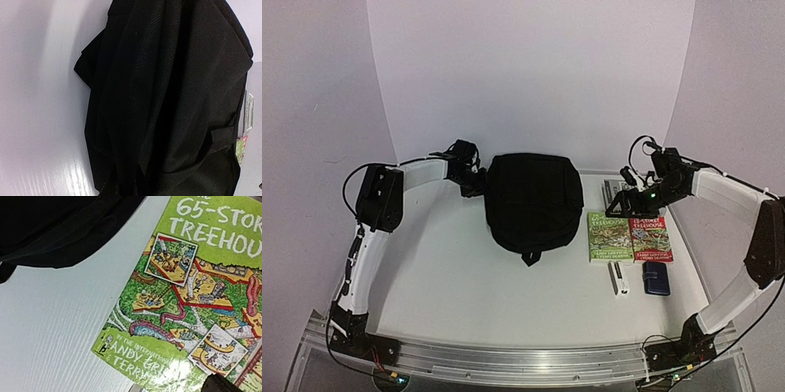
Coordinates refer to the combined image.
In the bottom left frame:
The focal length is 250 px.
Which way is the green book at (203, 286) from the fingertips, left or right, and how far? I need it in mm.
It's 86 millimetres right.
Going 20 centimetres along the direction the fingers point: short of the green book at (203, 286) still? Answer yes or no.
No
